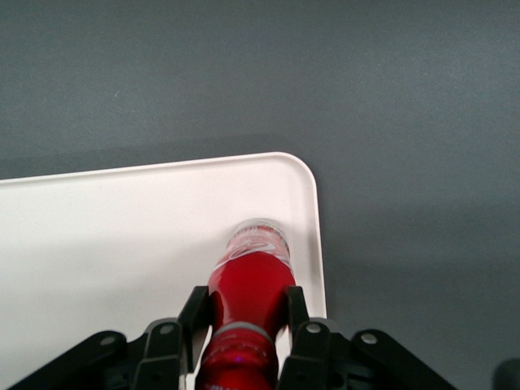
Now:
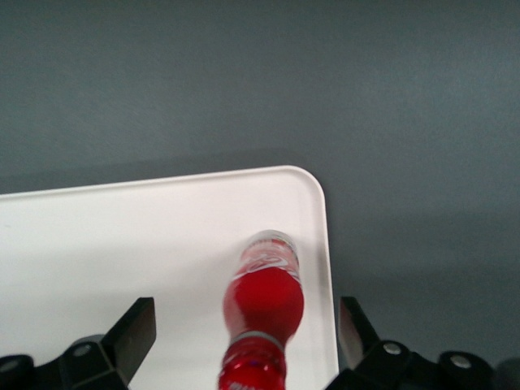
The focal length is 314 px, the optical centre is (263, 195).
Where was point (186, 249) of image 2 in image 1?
[171, 240]
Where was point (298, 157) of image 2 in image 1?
[289, 143]
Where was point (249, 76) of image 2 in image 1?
[237, 57]
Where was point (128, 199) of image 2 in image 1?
[109, 187]
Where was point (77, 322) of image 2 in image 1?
[56, 318]
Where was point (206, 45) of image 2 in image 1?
[191, 23]
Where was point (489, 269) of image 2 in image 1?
[486, 260]
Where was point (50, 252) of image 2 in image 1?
[26, 244]
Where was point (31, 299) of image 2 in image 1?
[6, 294]
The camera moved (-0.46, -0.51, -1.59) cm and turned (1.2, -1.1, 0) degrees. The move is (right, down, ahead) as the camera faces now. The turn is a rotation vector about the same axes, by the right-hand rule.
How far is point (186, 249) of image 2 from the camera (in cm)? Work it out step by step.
In image 1: (171, 240)
Lens distortion: small
With the camera's turn undone = (171, 240) rotated by (-1.2, 1.1, 0) degrees = (177, 246)
Shift in x = 177 − 186 = -9 px, too small to triangulate
Depth by eye ≈ 31.8 cm
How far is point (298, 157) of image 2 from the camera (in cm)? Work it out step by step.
In image 1: (289, 143)
Lens distortion: small
With the camera's turn undone = (289, 143) rotated by (-1.2, 1.1, 0) degrees = (295, 150)
Shift in y = 150 − 157 = -7 px, too small to triangulate
Depth by eye ≈ 30.9 cm
